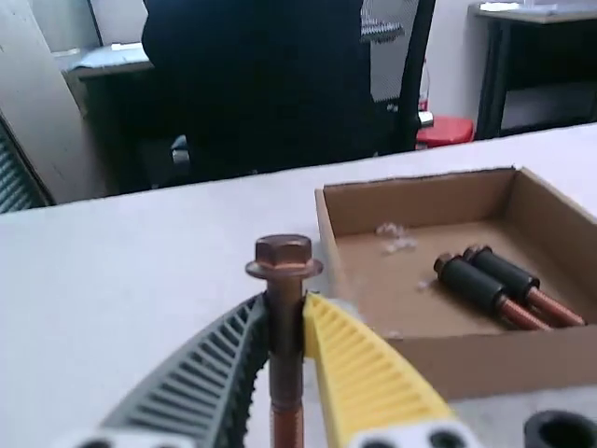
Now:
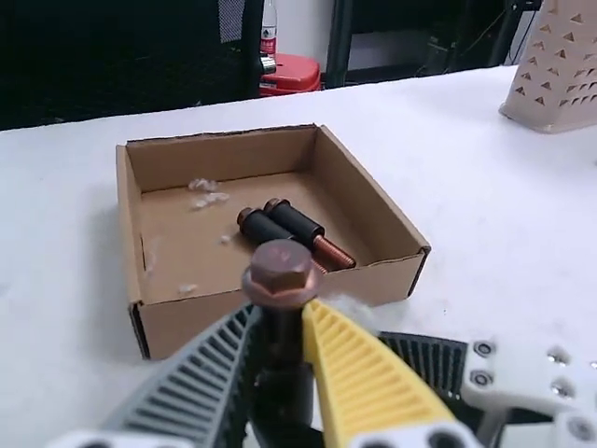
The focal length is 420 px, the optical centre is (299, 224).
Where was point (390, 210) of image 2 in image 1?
out of view
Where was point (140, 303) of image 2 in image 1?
hidden
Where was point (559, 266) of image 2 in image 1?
out of view
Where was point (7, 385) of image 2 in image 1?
hidden
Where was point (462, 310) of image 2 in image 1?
out of view
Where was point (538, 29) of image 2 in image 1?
out of view
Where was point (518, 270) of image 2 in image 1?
out of view
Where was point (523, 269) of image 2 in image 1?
out of view
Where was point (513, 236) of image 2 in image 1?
out of view
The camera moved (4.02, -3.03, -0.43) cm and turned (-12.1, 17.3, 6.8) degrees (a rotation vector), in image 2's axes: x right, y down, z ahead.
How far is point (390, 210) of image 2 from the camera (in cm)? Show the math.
Same point in image 1: out of view, so can't triangulate
Depth by eye ≈ 24.4 cm
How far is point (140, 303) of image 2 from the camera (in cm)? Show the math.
Same point in image 1: hidden, so can't triangulate
Depth by eye ≈ 18.5 cm
